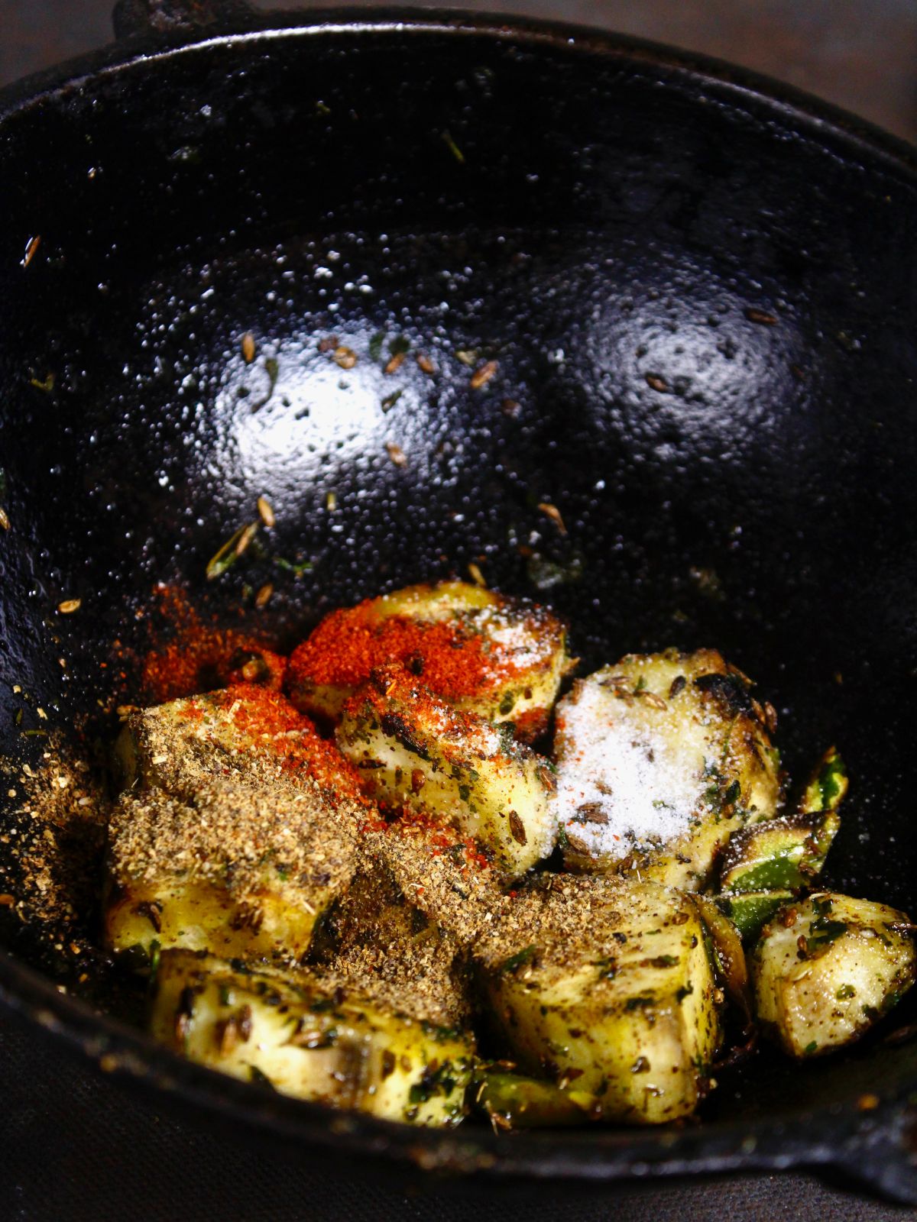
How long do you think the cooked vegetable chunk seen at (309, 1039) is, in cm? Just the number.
4.5
